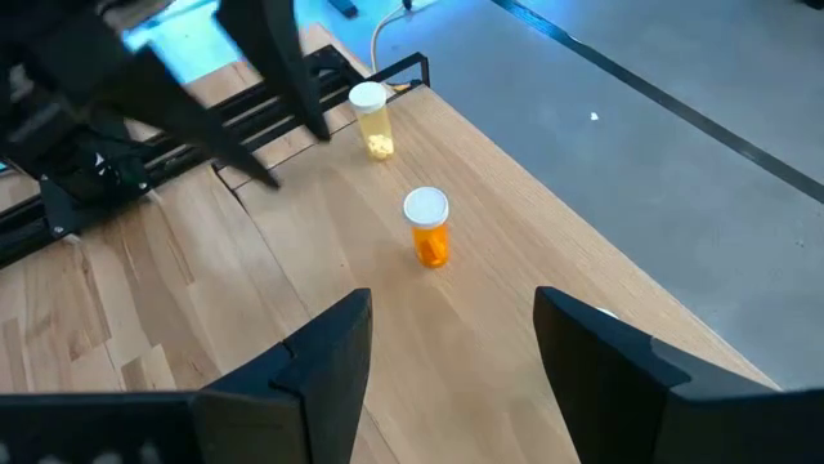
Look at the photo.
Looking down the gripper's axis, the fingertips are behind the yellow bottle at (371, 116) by 22.9 centimeters.
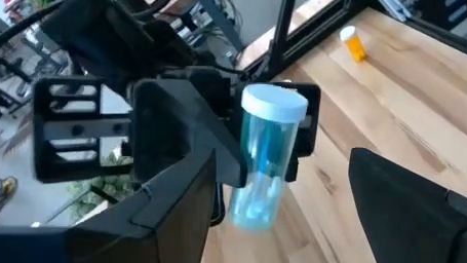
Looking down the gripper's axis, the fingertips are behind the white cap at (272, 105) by 2.1 centimeters.
